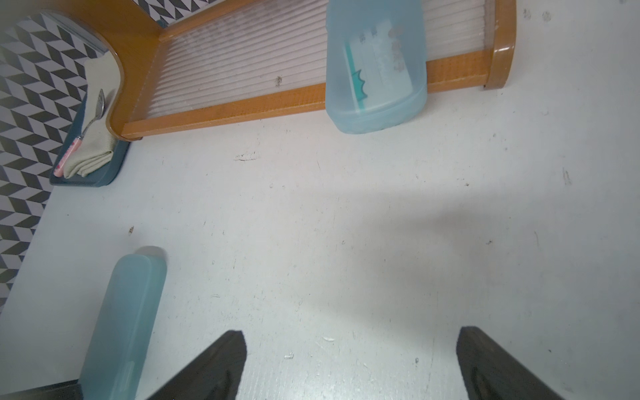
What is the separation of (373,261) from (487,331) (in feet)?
0.252

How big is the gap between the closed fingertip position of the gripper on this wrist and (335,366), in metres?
0.085

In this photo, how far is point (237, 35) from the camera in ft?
0.999

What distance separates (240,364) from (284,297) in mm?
97

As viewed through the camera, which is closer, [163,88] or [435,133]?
[435,133]

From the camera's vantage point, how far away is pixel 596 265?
12.3cm

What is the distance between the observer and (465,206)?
15.4cm

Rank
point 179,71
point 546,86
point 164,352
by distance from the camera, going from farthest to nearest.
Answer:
point 179,71 → point 164,352 → point 546,86

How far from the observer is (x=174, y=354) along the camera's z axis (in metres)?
0.215

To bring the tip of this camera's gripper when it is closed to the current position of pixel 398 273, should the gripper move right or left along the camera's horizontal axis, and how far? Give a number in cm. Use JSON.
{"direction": "right", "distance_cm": 4.2}

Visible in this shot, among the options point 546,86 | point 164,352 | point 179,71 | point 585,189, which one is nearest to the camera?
point 585,189

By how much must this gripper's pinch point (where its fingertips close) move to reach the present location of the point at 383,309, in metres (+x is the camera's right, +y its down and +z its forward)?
(0.030, 0.016, 0.063)

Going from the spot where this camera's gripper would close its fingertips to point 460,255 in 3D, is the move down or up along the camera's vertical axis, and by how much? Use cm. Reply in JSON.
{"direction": "up", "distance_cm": 2.1}

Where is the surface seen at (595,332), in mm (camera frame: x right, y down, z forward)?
(138, 61, 116)

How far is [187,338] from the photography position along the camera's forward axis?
8.44 inches

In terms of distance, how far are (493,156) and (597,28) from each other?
0.106m

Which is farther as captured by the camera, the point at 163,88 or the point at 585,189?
the point at 163,88

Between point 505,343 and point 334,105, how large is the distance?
178 millimetres

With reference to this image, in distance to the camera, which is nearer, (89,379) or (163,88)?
(89,379)

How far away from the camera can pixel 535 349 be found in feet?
0.404

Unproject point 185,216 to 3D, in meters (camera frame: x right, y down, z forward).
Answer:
(-0.172, 0.010, 0.261)

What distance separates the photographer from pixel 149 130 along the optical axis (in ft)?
1.011

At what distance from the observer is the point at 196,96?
30.9cm

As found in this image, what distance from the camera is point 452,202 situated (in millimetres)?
157

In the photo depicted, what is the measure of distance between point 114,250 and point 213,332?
0.683ft

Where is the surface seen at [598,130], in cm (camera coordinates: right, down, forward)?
(16.4, -4.5, 13.8)

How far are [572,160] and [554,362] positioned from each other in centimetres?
11.1
